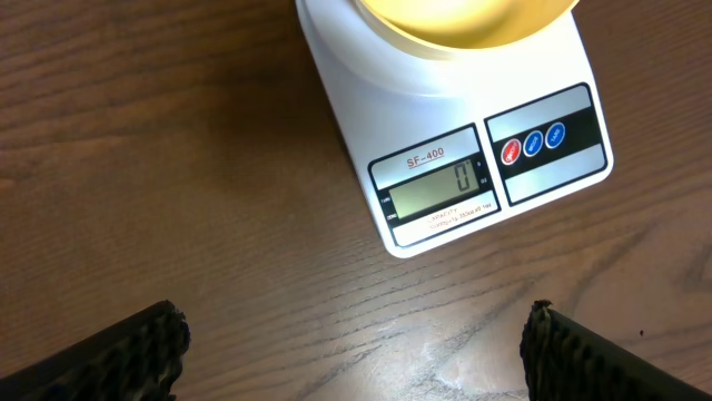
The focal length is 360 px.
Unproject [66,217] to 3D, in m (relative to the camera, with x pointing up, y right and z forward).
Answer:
(-0.010, -0.179, 0.219)

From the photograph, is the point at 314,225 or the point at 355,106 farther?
the point at 314,225

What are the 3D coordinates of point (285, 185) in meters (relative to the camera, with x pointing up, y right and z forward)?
(0.010, -0.046, 0.226)

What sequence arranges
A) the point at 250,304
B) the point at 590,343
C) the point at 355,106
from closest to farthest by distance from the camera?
the point at 590,343 → the point at 355,106 → the point at 250,304

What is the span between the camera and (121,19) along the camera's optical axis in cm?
21.8

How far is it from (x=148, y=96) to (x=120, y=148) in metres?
0.04

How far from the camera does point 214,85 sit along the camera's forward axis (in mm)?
222

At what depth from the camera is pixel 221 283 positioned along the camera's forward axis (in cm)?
22.5

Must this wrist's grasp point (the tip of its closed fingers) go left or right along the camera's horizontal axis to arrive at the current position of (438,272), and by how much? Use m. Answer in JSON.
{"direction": "right", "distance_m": 0.052}

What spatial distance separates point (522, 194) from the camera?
0.714 feet

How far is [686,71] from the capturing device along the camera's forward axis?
238 millimetres

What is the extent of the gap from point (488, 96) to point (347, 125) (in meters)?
0.08

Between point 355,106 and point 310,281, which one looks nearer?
point 355,106

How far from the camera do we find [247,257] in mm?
225

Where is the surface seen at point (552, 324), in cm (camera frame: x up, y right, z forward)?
(-3.0, 4.7, 8.7)

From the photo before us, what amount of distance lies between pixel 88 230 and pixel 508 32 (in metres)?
0.26

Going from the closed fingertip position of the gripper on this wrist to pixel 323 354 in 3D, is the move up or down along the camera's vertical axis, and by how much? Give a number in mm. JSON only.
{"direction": "down", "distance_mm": 64}

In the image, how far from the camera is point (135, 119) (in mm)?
220

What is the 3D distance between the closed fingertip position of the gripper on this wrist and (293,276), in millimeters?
139

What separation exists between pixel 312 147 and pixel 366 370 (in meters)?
0.15

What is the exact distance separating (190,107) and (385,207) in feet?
0.44

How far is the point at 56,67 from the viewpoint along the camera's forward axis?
0.22 meters

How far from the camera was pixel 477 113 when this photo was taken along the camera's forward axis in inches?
8.20

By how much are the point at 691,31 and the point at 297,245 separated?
29.4 centimetres

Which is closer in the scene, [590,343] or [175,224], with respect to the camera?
[590,343]

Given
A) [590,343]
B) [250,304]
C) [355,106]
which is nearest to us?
[590,343]

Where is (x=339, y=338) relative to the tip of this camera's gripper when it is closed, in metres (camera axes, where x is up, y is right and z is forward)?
(-0.054, -0.011, 0.135)
